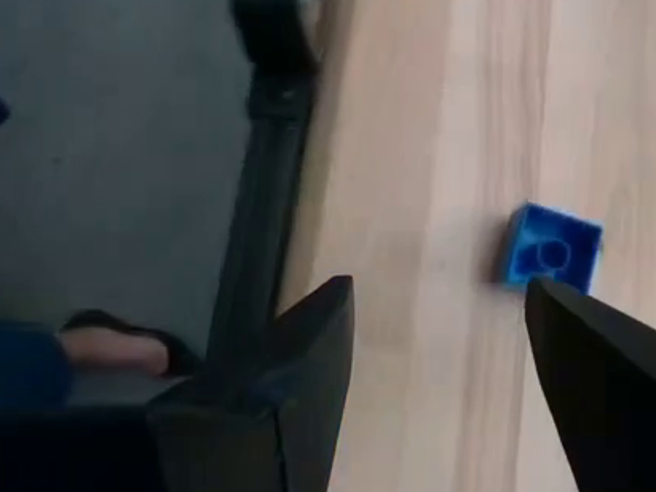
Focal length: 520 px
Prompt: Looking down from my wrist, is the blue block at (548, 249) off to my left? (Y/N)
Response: N

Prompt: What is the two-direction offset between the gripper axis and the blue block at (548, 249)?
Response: 0.046 meters to the right, then 0.026 meters down

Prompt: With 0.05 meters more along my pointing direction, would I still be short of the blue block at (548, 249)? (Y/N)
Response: Y

